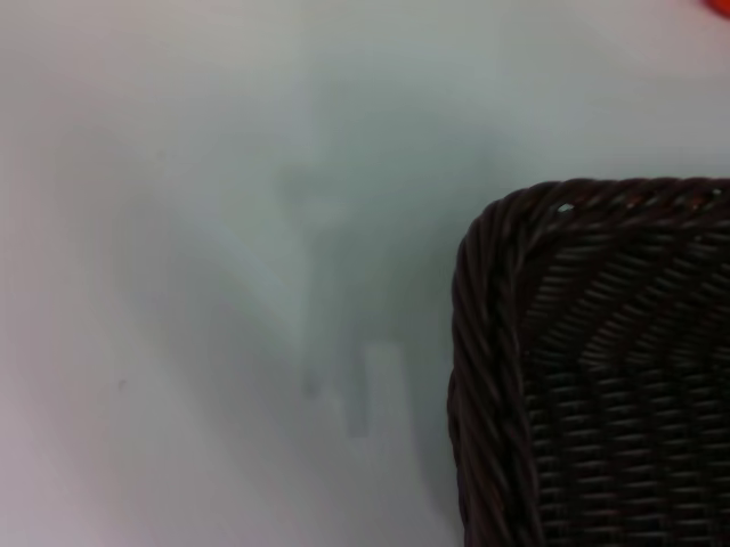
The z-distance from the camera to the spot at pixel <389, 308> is 0.306 m.
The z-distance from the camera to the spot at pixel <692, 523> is 0.281 m.
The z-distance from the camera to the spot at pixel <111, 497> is 0.263 m.
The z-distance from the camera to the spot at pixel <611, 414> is 0.293 m.
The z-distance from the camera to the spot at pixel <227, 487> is 0.271 m.
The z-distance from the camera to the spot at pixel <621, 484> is 0.283 m.
